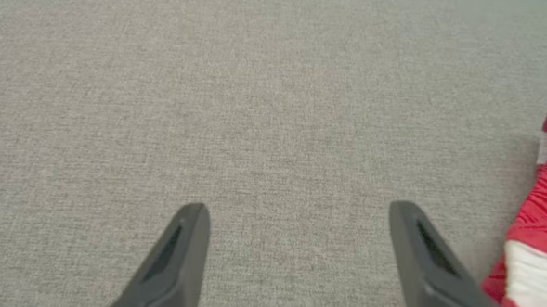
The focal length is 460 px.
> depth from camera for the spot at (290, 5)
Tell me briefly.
Looks like 0.366 m.
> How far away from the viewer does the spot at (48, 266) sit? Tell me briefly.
About 0.189 m.
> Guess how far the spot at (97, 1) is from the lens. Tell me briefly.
It's 0.354 m away.
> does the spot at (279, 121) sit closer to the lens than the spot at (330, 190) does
No
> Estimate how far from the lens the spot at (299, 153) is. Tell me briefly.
Around 0.240 m.
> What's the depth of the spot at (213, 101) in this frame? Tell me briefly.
It's roughly 0.266 m from the lens.
